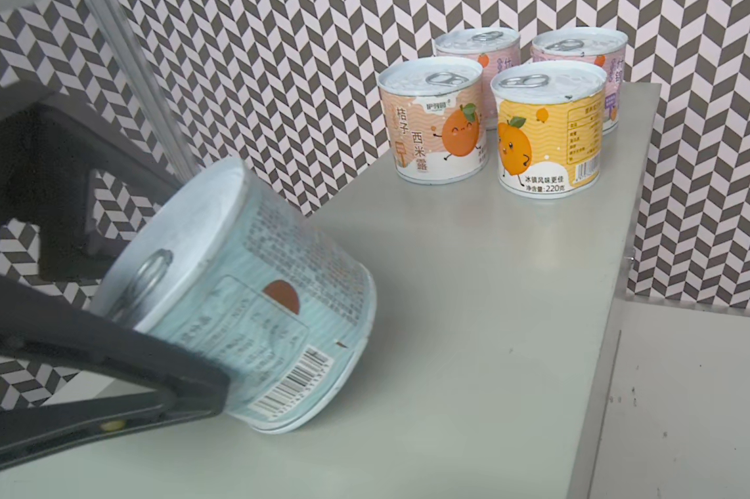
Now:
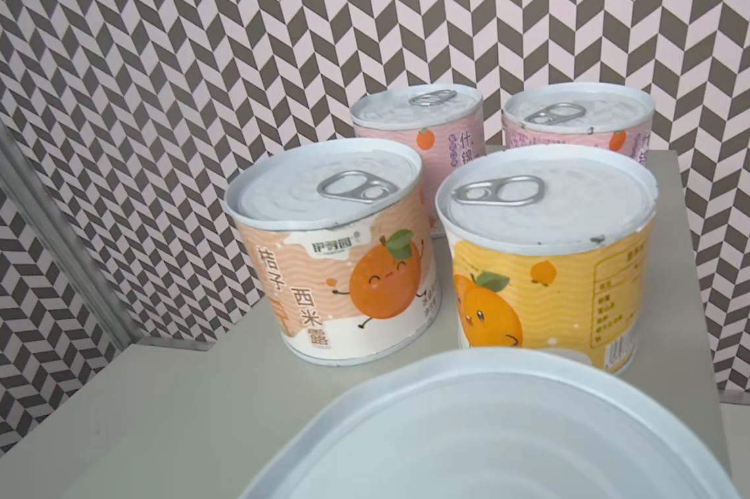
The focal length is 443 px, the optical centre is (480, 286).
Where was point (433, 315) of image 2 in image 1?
[483, 164]
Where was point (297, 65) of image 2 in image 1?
[378, 14]
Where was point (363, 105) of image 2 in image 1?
[442, 39]
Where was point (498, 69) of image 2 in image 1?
[536, 20]
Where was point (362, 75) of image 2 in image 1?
[429, 23]
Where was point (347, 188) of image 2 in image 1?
[441, 80]
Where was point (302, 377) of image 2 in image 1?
[410, 191]
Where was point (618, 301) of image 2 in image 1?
[582, 135]
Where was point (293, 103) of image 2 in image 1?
[372, 47]
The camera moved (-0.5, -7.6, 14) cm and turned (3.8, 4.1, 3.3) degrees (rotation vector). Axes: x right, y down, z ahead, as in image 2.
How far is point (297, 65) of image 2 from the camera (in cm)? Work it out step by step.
Match in image 1: (378, 14)
Lens distortion: small, but non-square pixels can throw off triangulation
Depth ≈ 48.3 cm
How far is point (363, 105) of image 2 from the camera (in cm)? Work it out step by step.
Match in image 1: (442, 39)
Lens distortion: small, but non-square pixels can throw off triangulation
Depth ≈ 25.4 cm
